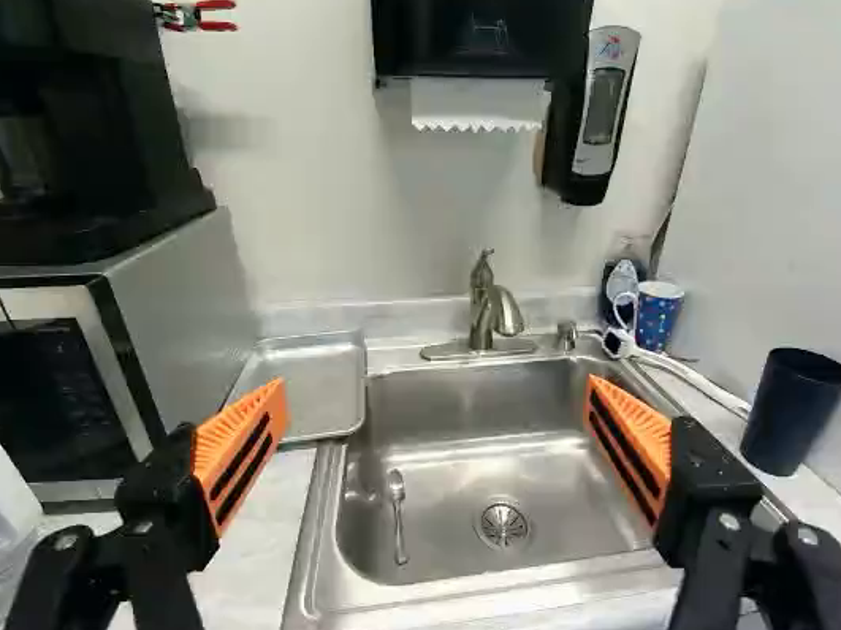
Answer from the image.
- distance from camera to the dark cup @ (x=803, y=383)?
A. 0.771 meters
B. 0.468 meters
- B
